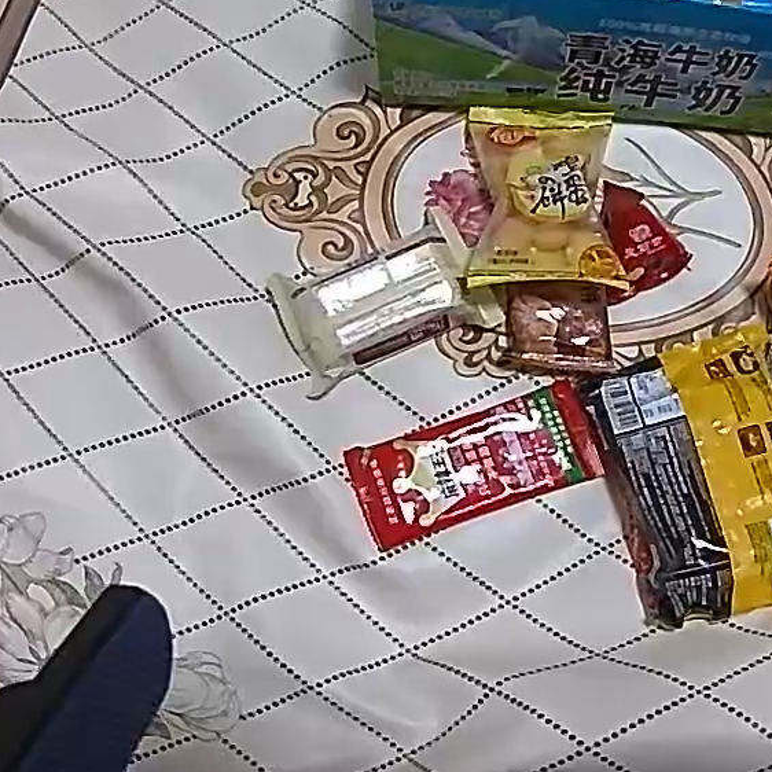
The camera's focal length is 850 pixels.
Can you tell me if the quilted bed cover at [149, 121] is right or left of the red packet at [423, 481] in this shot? left
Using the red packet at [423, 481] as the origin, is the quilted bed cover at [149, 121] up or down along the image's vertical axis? up
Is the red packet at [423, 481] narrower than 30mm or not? no
